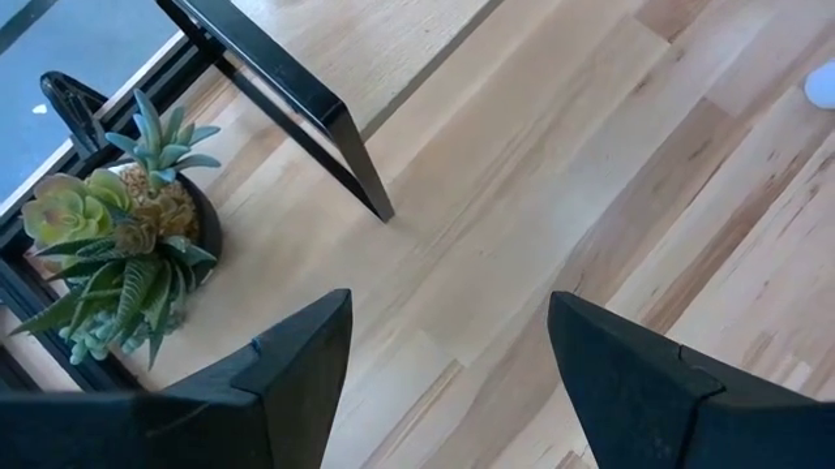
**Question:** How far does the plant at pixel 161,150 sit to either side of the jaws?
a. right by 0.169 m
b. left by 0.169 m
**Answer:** b

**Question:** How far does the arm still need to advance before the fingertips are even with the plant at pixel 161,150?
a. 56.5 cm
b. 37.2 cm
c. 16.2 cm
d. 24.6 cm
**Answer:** c

